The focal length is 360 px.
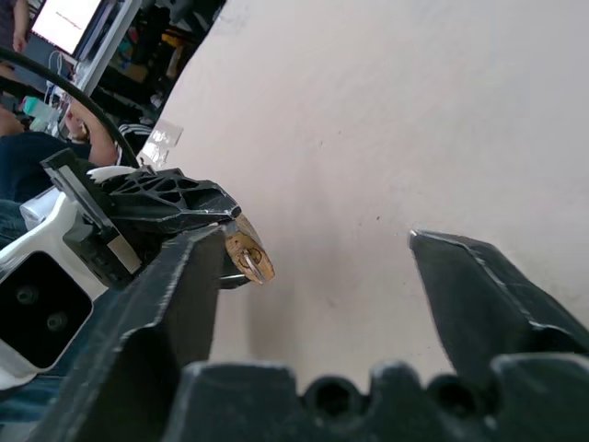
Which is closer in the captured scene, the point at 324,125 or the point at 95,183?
the point at 95,183

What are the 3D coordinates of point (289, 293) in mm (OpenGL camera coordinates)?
(0, -48, -240)

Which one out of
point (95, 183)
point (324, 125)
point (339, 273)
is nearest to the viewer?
point (95, 183)

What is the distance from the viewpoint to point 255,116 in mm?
373

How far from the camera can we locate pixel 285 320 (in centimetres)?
23.2

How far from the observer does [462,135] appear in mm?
199

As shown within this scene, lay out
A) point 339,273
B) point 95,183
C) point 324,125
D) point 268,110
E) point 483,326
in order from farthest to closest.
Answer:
point 268,110, point 324,125, point 339,273, point 95,183, point 483,326

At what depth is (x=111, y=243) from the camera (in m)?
0.161

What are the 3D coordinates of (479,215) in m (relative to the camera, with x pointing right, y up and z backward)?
(0.092, 0.003, -0.176)

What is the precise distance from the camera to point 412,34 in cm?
26.2

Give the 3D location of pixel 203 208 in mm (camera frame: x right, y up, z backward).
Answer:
(-33, 5, -139)

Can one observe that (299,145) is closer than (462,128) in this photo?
No

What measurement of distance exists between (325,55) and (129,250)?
0.257 meters

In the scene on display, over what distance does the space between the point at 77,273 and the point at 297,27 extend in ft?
1.137

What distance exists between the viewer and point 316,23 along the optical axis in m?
0.371

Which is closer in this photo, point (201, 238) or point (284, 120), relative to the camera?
point (201, 238)

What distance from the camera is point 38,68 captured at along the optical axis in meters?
0.177

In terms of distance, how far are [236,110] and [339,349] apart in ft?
0.987

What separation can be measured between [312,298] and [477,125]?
0.447 ft

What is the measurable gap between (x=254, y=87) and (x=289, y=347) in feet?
0.961

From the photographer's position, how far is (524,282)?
2.67 inches

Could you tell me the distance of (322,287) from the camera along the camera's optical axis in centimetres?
22.3

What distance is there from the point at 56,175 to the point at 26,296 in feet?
0.169
